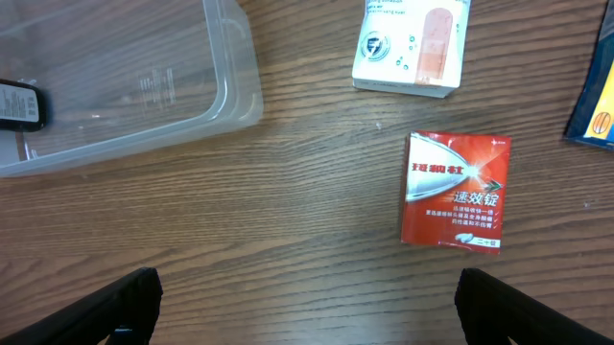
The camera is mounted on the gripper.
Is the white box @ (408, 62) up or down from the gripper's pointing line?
up
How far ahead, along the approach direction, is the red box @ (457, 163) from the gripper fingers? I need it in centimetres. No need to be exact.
about 14 cm
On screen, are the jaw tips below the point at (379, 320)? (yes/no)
no
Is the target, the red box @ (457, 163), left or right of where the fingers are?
right
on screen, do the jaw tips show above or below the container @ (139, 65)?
below
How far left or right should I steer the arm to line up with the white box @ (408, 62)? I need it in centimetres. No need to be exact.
right 8 cm
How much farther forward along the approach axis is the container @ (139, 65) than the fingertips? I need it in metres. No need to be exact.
about 0.27 m
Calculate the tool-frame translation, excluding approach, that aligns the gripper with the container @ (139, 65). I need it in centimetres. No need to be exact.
left 17 cm, up 4 cm
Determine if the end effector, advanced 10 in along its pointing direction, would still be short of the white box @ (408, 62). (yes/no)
no
